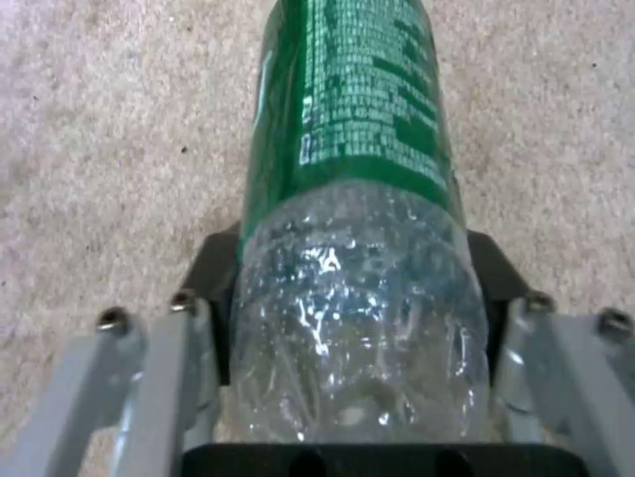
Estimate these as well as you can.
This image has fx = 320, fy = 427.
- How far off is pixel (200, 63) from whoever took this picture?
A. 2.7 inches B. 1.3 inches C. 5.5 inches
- C.
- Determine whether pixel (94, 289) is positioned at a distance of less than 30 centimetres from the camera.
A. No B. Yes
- B.
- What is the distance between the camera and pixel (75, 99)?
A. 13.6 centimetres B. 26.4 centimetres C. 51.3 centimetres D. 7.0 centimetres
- A.
